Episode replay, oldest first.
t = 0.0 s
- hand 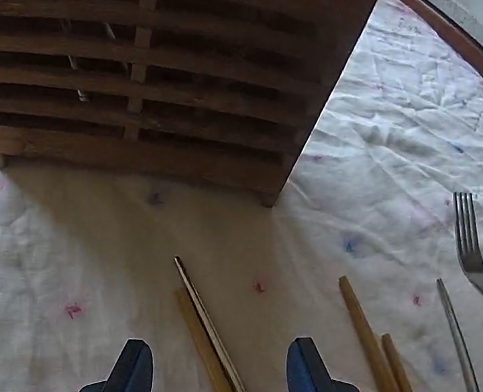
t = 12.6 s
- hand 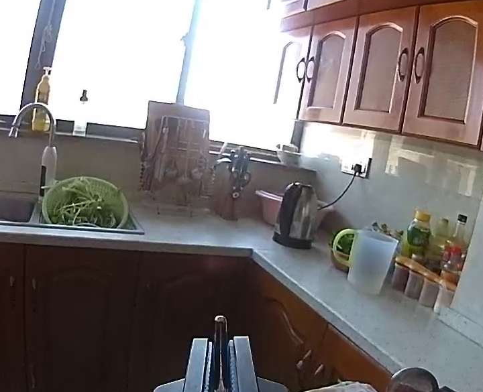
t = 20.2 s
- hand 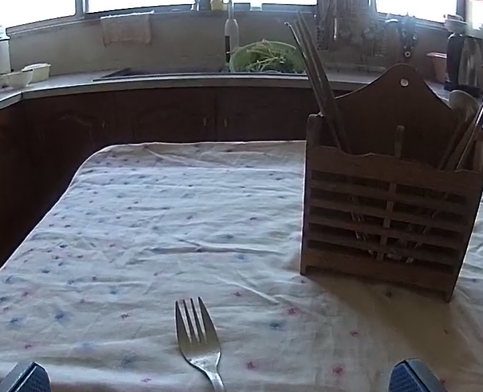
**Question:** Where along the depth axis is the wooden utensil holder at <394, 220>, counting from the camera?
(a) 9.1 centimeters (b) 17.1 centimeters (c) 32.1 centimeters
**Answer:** c

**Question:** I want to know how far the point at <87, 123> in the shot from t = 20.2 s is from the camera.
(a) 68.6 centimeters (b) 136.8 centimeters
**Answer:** b

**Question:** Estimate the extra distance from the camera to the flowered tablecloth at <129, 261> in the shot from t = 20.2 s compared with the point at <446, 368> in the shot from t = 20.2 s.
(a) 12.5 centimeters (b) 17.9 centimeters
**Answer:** a

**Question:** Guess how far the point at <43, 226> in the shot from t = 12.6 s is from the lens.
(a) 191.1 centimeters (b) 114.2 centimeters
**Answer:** b

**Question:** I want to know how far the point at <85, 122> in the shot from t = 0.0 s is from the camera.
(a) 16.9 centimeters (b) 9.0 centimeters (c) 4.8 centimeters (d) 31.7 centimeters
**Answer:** a

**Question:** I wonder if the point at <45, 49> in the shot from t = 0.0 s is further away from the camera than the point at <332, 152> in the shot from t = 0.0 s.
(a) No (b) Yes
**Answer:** a

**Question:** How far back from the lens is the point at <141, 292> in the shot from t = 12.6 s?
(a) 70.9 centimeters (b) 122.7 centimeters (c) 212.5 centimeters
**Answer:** b

